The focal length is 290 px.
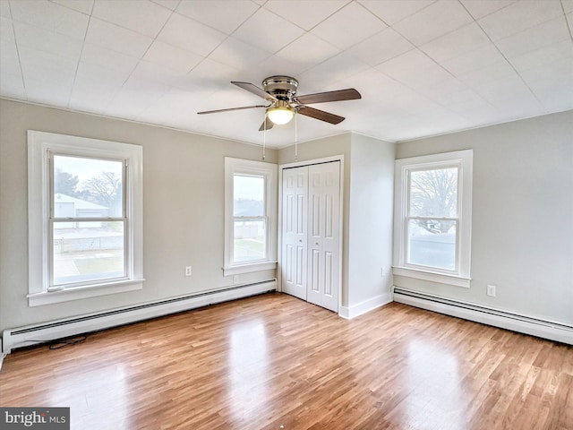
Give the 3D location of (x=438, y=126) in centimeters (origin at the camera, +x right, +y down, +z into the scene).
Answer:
(189, -110, 357)

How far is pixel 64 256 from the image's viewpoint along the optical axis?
3.10 m

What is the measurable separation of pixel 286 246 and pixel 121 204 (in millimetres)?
2449

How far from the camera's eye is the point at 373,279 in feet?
13.6

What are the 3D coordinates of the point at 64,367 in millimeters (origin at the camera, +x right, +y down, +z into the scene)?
(-1943, 1338, 2510)

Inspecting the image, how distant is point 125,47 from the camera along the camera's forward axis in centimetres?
184

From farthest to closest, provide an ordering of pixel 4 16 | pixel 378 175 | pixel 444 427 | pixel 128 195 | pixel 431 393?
pixel 378 175 > pixel 128 195 > pixel 431 393 > pixel 444 427 > pixel 4 16

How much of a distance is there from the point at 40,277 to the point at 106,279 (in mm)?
601

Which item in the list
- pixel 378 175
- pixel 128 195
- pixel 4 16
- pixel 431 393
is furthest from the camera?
pixel 378 175

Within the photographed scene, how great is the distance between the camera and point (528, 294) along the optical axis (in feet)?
10.6

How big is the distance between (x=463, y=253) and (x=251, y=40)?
141 inches

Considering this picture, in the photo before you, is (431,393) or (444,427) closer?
(444,427)

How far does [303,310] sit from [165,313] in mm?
1838

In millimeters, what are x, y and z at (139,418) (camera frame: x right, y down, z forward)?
(-987, 1365, 1919)

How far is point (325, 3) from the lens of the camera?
4.65ft

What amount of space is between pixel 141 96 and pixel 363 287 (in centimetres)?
348

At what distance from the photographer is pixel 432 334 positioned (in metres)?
3.28

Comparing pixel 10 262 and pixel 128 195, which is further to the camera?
pixel 128 195

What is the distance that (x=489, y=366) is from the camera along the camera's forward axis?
261cm

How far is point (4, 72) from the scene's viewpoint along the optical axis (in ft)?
7.16

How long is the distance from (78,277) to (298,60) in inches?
127

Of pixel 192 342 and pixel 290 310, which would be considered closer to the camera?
pixel 192 342

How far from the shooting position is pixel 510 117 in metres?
3.21
